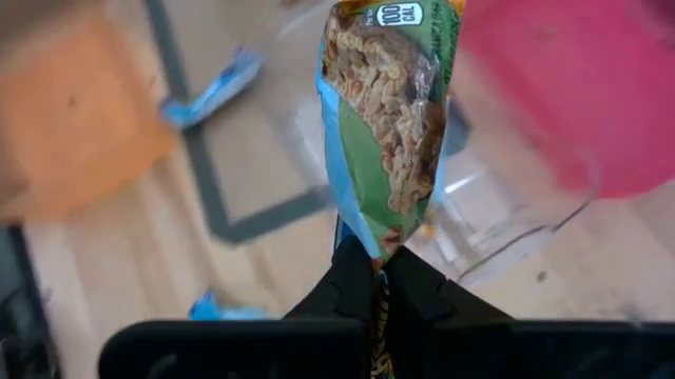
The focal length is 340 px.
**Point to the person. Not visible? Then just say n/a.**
n/a

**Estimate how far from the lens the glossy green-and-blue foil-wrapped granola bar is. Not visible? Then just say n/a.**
8.4 centimetres

